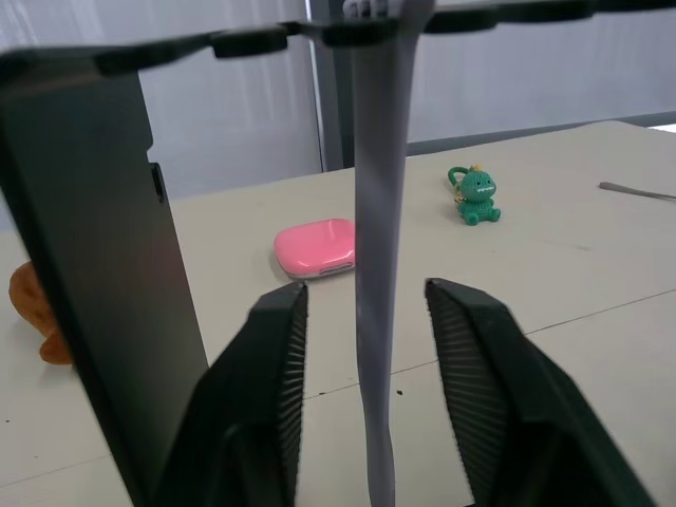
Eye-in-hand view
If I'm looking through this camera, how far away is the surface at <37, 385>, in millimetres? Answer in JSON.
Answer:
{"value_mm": 254}
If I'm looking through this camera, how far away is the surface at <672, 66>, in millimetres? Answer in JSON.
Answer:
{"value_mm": 828}
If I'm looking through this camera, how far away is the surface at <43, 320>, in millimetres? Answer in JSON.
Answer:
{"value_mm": 275}
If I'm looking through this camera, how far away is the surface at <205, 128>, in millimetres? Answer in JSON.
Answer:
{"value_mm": 777}
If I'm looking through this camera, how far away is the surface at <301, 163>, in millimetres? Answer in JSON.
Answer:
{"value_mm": 841}
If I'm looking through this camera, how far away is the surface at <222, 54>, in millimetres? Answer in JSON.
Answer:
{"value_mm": 63}
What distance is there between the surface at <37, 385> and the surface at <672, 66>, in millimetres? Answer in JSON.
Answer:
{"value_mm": 1135}
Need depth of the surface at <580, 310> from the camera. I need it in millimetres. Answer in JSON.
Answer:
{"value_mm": 282}
